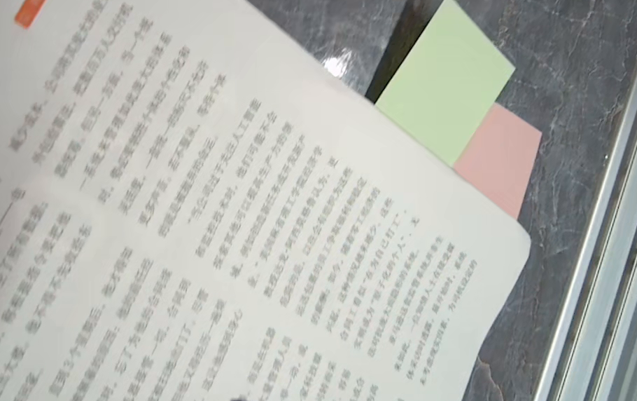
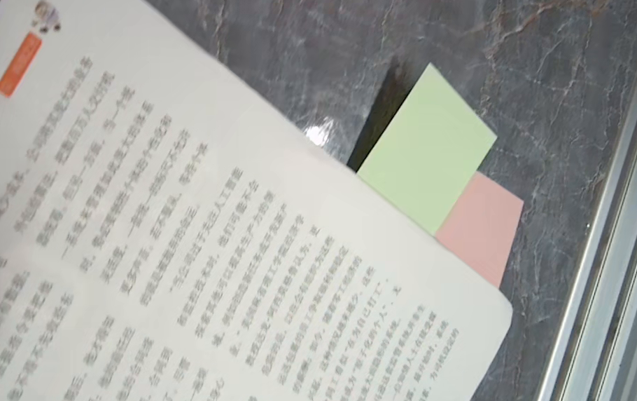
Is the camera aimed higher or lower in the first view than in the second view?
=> lower
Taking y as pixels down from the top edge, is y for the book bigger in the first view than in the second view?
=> no
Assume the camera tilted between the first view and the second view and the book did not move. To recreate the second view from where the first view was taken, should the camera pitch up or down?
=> up
